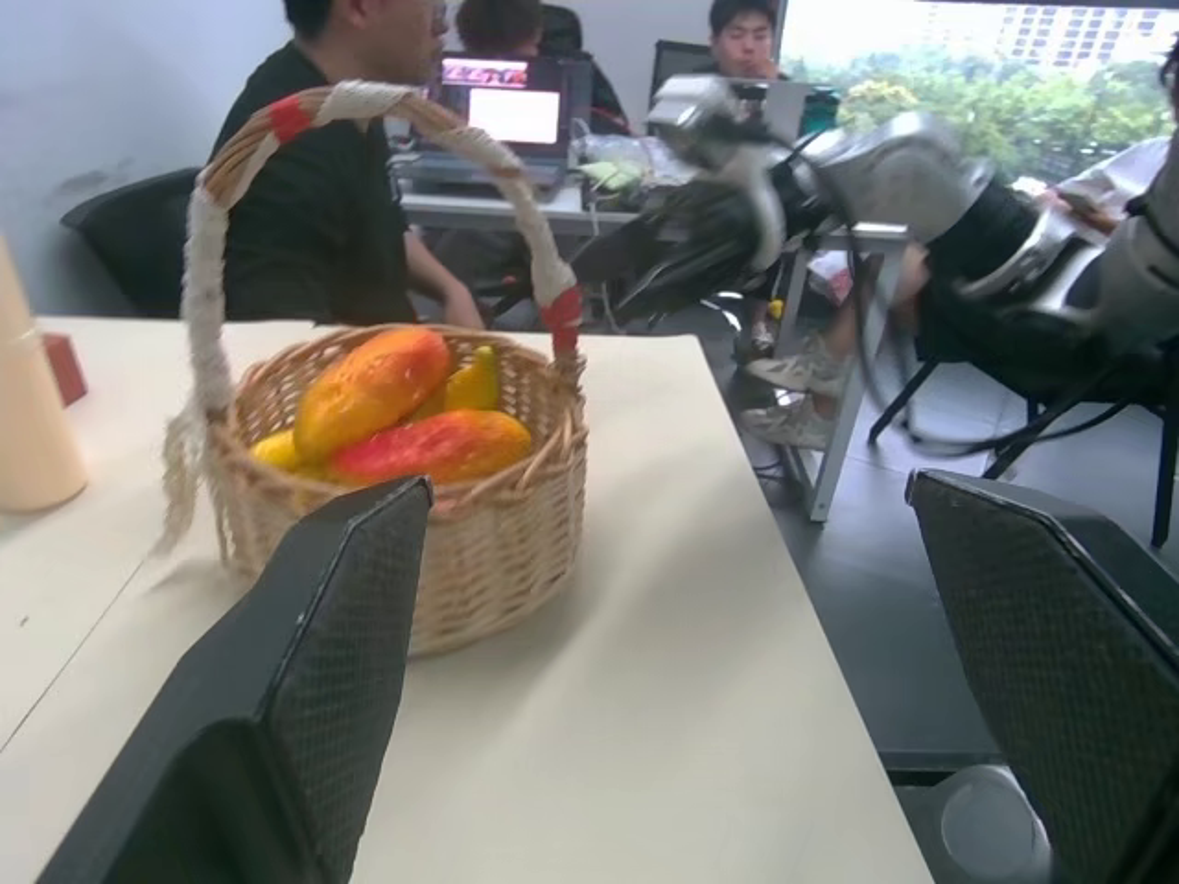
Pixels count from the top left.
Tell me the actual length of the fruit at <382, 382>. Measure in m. 0.099 metres.
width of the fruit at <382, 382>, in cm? 4.9 centimetres.
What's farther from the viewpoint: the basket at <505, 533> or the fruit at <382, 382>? The fruit.
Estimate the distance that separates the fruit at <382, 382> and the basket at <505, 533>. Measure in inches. 4.7 inches.
